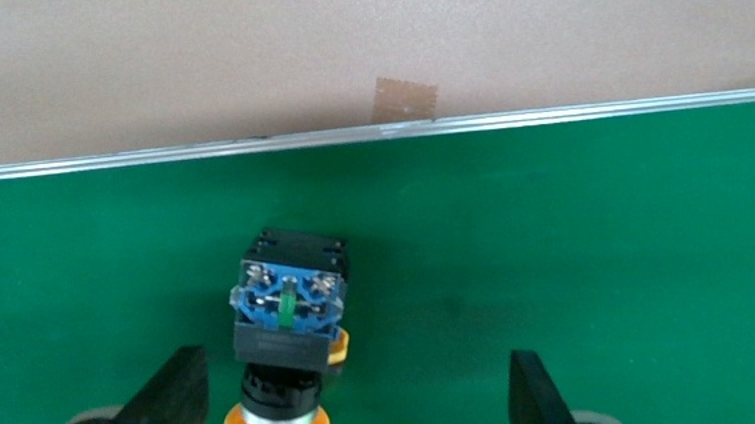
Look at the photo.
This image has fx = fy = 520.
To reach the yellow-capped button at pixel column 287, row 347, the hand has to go left.
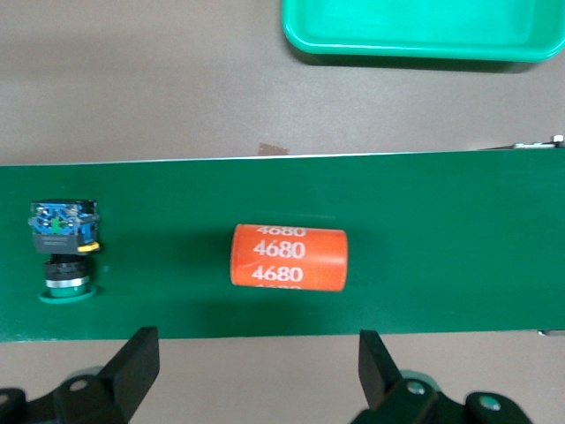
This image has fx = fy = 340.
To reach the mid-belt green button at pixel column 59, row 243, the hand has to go left.
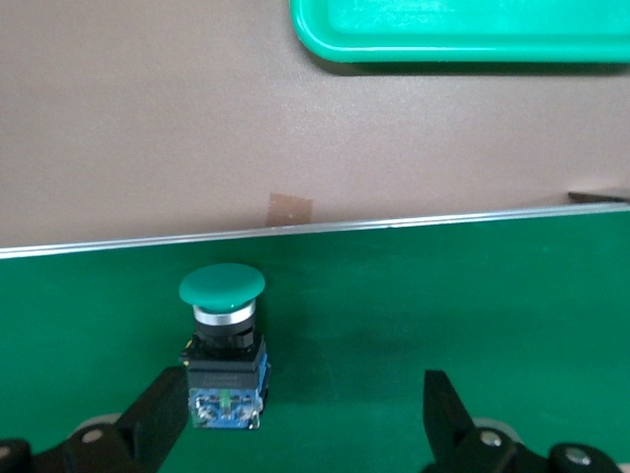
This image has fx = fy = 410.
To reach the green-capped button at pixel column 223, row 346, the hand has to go left.
